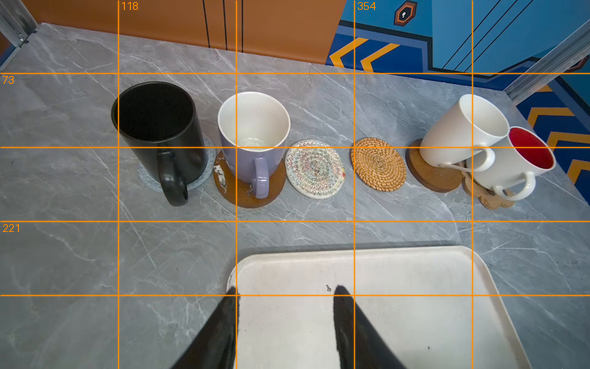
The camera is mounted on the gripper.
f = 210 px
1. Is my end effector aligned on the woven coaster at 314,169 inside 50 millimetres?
No.
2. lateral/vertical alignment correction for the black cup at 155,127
Approximately 175 millimetres to the left and 21 millimetres up.
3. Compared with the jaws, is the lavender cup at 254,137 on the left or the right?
Left, that's it.
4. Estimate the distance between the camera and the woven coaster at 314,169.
Somewhere near 344 millimetres.
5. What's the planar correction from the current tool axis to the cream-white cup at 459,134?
It needs 269 millimetres to the right and 5 millimetres up.
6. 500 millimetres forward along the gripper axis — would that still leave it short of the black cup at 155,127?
No.
